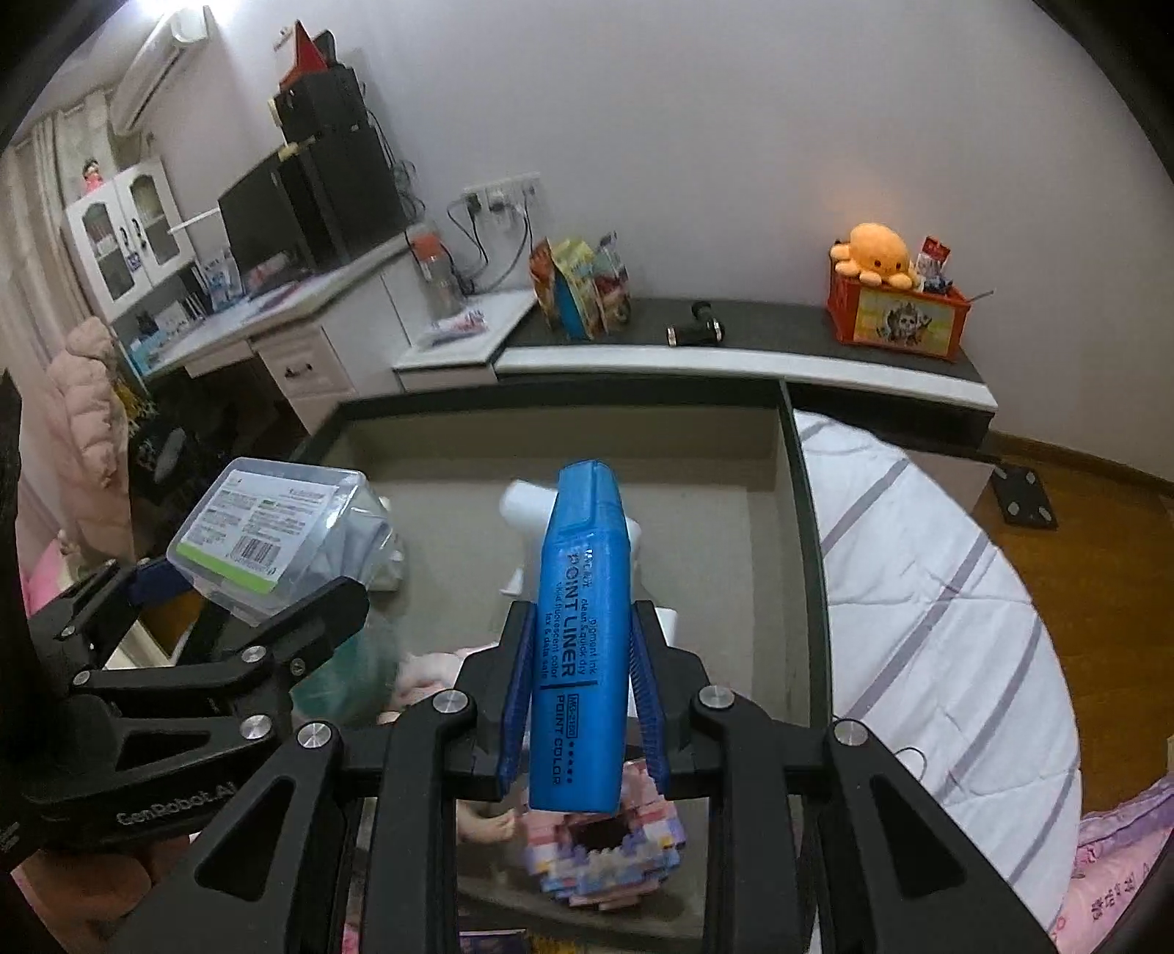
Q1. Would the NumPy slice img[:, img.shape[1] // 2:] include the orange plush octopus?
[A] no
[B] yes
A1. B

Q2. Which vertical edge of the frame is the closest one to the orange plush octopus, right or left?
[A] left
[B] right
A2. B

